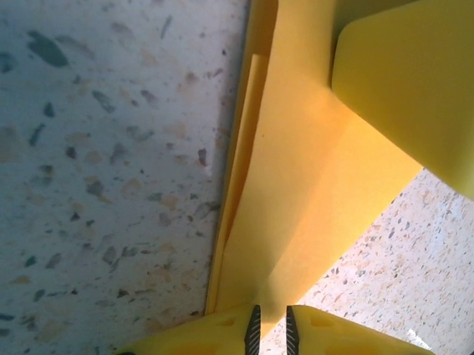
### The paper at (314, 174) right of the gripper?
yes

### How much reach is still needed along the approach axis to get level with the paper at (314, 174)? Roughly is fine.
about 1 cm

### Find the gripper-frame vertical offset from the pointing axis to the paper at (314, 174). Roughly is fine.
up 4 cm

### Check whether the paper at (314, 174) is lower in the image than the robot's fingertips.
no

